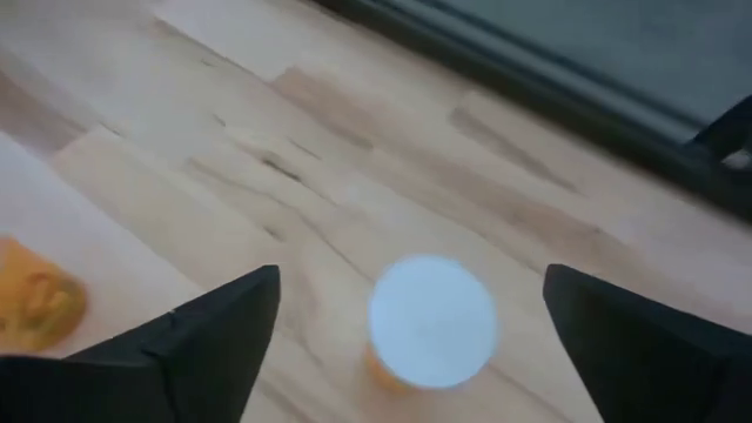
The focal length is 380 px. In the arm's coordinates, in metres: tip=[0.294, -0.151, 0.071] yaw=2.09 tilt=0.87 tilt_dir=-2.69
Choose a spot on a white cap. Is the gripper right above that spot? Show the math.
White cap: pixel (431, 310)
Where the gripper would land: (403, 300)
Offset right in the image ≈ 0.010 m
Offset up in the image ≈ -0.003 m
Image right, in the arm's axes = (cos(yaw), sin(yaw)) = (cos(2.09), sin(2.09)) = (-0.496, 0.868)
Image up, in the arm's axes = (-sin(yaw), cos(yaw)) = (-0.868, -0.496)
Move = offset right · image right + offset up · image up = 0.010 · (-0.496, 0.868) + (-0.003) · (-0.868, -0.496) = (-0.002, 0.010) m
New position = tip + move = (0.294, -0.151) + (-0.002, 0.010) = (0.292, -0.141) m
Length of the move = √((-0.002)² + 0.010²) = 0.010 m
Lined up (within 0.02 m)? 0.010 < 0.02, so yes
